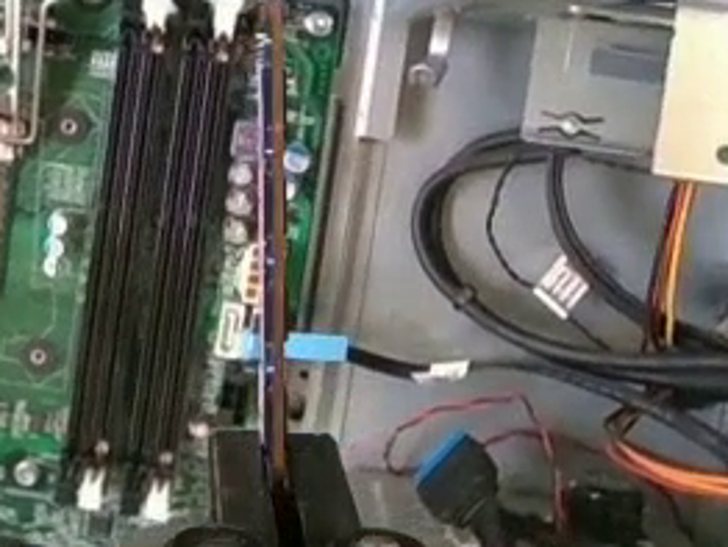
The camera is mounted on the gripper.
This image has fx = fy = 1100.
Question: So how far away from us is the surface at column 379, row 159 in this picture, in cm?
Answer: 36.3 cm

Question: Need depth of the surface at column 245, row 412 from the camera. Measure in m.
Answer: 0.351 m

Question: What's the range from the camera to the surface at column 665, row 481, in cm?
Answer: 33.5 cm

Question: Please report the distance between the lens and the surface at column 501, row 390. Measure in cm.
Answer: 37.4 cm

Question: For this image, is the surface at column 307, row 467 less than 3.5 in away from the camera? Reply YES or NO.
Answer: NO

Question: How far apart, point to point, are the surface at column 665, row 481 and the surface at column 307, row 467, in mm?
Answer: 206 mm

